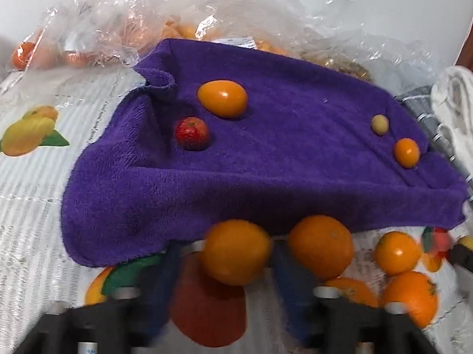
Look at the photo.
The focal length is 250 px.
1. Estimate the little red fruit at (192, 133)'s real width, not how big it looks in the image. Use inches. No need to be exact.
Best guess: 1 inch.
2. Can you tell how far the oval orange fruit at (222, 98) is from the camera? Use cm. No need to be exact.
Its depth is about 19 centimeters.
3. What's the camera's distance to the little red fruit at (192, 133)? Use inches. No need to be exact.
6 inches from the camera.
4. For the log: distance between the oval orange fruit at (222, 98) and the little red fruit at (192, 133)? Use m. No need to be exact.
Around 0.05 meters, point to point.
